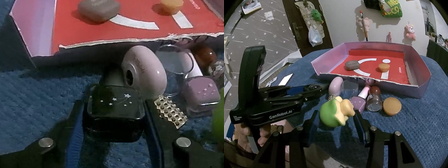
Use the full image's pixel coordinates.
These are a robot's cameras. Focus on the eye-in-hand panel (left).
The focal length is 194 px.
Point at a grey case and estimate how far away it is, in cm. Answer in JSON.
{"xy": [98, 8], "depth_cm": 24.8}
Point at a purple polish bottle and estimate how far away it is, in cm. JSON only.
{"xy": [201, 96], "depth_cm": 16.0}
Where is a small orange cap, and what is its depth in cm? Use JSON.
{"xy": [171, 3], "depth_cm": 27.8}
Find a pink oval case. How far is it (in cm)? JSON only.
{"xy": [145, 70], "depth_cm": 15.0}
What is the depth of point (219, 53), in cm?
22.5
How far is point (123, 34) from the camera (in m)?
0.24
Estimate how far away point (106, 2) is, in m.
0.26
